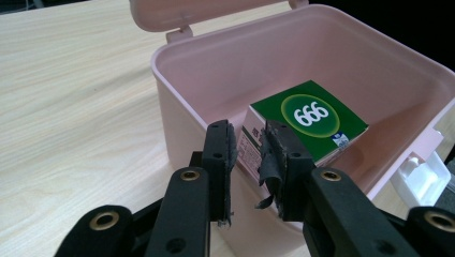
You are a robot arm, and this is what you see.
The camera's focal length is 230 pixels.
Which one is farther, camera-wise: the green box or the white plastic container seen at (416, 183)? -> Comparing the green box with the white plastic container seen at (416, 183), the object at greater depth is the green box.
